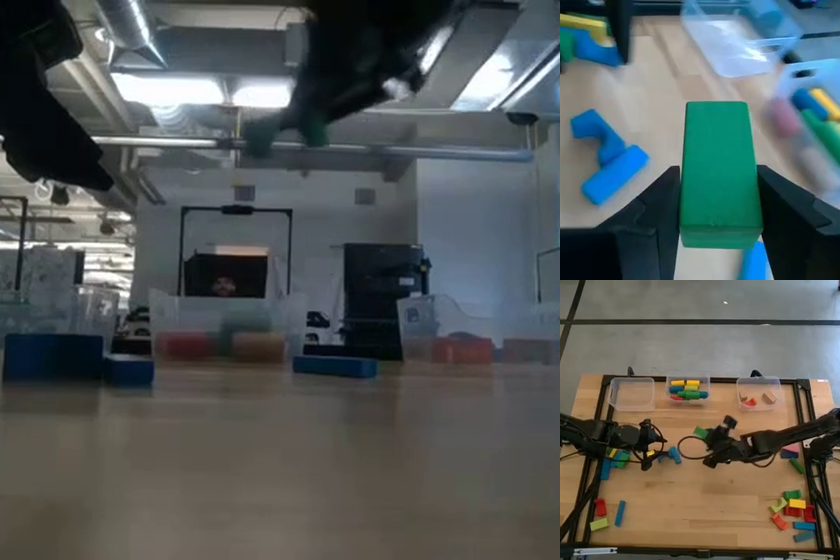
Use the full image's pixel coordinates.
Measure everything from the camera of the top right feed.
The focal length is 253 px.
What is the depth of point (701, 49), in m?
0.454
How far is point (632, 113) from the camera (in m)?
0.338
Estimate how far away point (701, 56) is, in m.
0.444
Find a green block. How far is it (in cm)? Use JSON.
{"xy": [715, 175], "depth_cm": 9.8}
